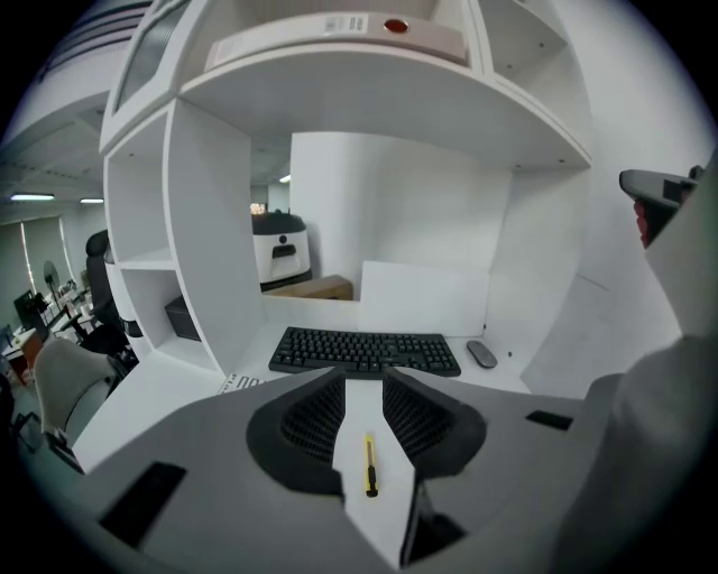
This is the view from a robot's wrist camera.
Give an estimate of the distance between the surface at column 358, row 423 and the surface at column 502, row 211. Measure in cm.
64.4cm
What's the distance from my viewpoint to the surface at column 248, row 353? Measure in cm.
35.7cm
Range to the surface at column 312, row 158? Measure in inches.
40.3in
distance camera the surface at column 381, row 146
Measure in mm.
652mm
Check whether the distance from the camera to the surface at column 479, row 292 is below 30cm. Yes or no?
No
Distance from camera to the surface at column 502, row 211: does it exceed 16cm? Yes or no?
Yes
